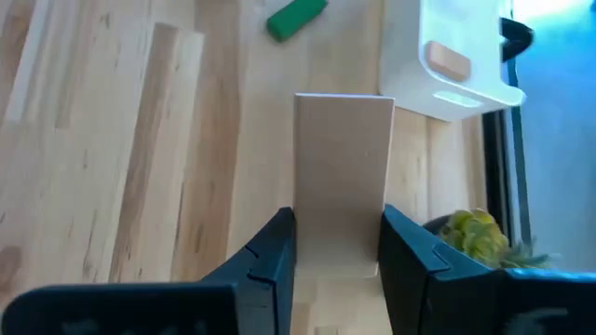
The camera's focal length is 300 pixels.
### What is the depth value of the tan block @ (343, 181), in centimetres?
9.8 cm.

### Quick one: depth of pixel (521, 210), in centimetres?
173.3 cm.

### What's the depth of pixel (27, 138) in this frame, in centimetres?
23.1 cm.

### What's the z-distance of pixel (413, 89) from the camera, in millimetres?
318 mm.

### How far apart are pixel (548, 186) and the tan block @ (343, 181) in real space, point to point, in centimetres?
229.5 cm.

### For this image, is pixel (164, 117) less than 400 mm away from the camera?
Yes.

